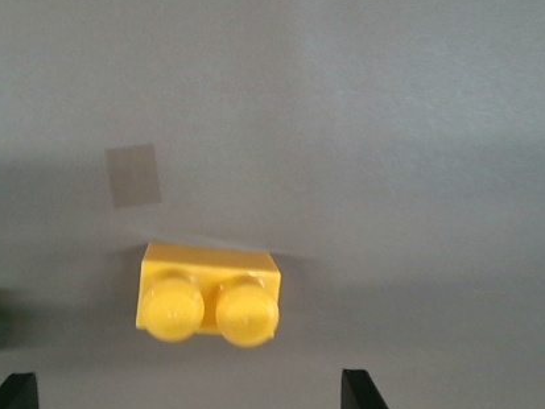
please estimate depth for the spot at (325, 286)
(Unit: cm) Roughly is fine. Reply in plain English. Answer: It's 27 centimetres away.
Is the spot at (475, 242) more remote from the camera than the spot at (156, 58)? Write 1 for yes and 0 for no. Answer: 1
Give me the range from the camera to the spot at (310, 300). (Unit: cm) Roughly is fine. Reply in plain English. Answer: 27 centimetres or so.
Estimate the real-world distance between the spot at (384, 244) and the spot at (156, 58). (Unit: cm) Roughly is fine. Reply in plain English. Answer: Somewhere around 15 centimetres.
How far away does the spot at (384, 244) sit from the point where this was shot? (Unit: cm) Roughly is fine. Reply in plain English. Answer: 28 centimetres, roughly.
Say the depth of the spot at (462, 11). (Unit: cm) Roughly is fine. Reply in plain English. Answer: Depth: 27 centimetres.
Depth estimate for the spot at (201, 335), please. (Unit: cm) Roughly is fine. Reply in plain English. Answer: Its depth is about 27 centimetres.
